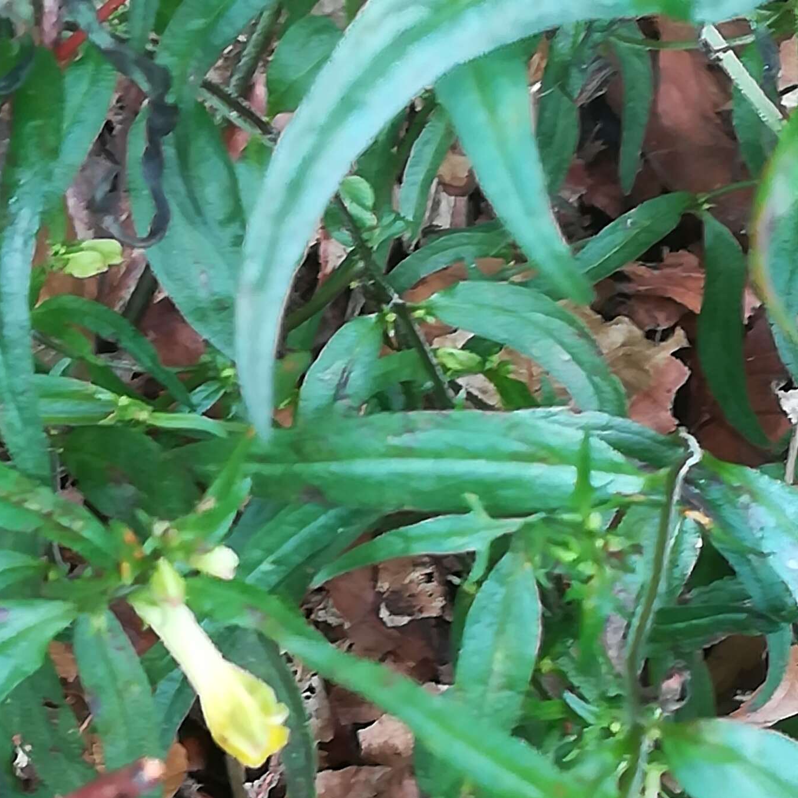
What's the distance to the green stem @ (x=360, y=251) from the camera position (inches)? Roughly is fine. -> roughly 6 inches
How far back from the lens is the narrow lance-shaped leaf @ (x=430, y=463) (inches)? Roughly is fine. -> roughly 5 inches
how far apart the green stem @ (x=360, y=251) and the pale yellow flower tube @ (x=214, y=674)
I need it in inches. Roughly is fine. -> roughly 2 inches
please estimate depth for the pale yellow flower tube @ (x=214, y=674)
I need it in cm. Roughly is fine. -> roughly 12 centimeters
